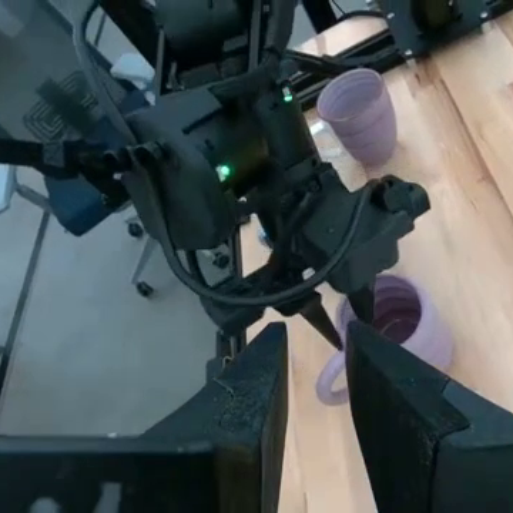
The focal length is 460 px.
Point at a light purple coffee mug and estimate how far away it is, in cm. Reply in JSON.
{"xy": [355, 107], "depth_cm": 57.9}
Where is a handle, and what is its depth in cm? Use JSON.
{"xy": [332, 398], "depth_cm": 42.6}
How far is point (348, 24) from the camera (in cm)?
80.8
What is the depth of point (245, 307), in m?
0.282
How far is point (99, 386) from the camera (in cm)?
183.5
